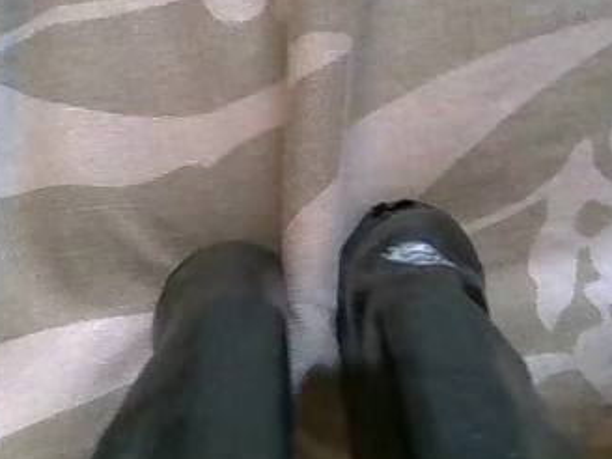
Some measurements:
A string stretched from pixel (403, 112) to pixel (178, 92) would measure 1.1 inches.
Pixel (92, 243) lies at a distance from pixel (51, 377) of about 0.7 inches.
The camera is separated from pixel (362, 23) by 3.6 inches.
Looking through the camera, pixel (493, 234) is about 4.0 inches away.
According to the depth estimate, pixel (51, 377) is 3.8 inches from the camera.
